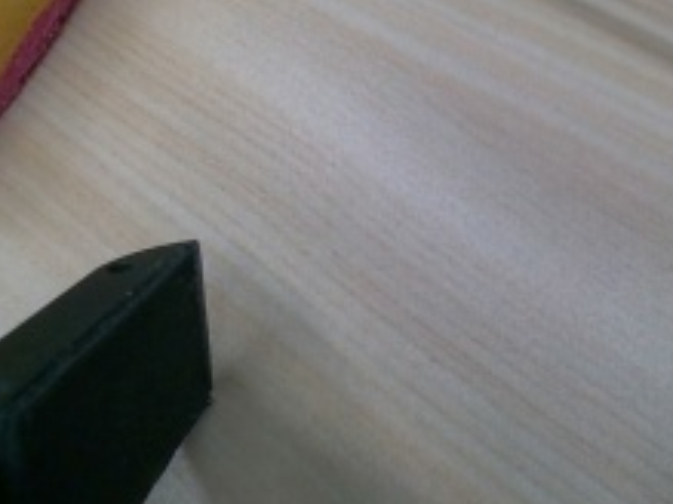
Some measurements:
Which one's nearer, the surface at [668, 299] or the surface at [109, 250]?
The surface at [668, 299].
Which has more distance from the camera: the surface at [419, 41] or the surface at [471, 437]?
The surface at [419, 41].
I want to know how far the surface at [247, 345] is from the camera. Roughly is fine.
11 centimeters.
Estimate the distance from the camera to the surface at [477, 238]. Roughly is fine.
11 centimeters.
